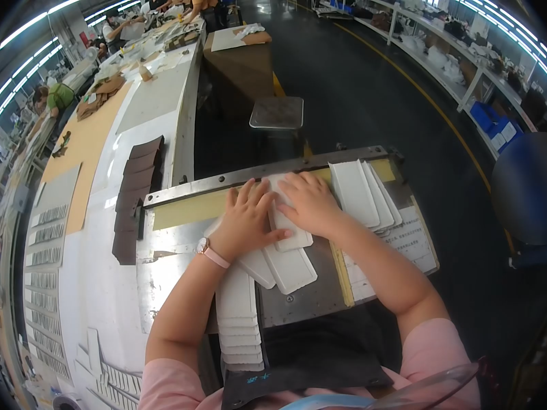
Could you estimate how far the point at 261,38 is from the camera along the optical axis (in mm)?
1103

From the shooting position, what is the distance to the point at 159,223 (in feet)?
1.360

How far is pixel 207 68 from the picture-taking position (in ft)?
4.281

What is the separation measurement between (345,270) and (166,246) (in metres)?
0.353

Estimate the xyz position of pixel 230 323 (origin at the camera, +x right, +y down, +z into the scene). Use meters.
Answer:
(-0.073, 0.200, 0.310)

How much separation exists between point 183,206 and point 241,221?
0.167 metres

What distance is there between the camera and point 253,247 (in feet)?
1.137

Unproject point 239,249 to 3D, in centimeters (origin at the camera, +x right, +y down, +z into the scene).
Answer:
(-5.5, 7.2, 33.1)

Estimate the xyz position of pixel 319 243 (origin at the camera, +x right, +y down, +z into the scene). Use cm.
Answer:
(8.3, 6.9, 37.1)

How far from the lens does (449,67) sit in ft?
5.681

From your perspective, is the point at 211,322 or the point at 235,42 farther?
the point at 235,42

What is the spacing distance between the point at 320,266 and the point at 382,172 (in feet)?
0.827

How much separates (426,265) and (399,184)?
0.191m

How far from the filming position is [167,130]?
2.321ft

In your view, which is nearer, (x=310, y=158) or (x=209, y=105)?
(x=310, y=158)

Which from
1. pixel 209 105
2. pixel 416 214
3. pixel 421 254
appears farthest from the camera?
pixel 209 105

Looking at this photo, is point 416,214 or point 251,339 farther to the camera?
point 416,214

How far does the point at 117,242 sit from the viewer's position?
20.10 inches

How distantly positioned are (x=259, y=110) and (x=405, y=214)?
0.983 m

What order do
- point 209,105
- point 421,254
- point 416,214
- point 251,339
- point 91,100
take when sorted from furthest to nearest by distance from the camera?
point 209,105
point 91,100
point 416,214
point 421,254
point 251,339

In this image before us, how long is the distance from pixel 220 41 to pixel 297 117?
852 mm

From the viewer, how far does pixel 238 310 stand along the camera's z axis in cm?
31.9

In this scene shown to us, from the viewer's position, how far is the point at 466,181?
1340 mm
